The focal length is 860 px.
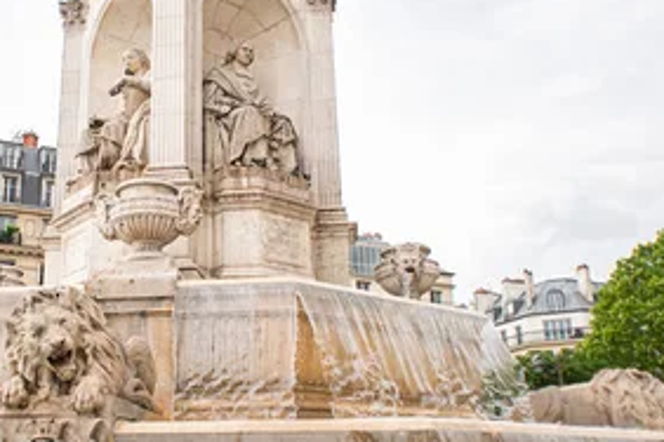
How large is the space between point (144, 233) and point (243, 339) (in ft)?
5.95

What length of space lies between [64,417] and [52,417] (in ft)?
0.30

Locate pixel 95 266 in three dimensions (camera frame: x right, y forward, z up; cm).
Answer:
(-360, 1274, -70)

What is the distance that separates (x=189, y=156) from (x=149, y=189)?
3044mm

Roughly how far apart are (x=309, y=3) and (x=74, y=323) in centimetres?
1077

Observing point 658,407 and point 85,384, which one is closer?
point 85,384

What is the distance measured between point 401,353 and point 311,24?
26.2 ft

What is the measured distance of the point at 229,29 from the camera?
16.2m

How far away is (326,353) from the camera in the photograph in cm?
952

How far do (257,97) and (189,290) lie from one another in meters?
6.21

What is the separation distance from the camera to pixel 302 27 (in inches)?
639

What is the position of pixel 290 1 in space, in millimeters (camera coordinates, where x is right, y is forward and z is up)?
(-787, 16112, 4121)

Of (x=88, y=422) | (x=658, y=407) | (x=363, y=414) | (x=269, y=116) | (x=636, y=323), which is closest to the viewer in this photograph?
(x=88, y=422)

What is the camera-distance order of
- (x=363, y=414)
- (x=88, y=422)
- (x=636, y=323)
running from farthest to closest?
(x=636, y=323) → (x=363, y=414) → (x=88, y=422)

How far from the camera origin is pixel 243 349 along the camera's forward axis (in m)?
9.30

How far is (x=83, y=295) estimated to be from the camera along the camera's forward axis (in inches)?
297

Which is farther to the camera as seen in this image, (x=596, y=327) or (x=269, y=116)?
(x=596, y=327)

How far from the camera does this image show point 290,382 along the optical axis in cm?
920

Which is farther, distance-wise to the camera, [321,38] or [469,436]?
[321,38]

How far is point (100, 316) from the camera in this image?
758 cm

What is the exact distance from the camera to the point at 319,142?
608 inches

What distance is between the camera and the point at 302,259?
1372cm

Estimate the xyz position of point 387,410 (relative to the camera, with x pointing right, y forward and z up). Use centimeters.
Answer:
(57, 968, -207)
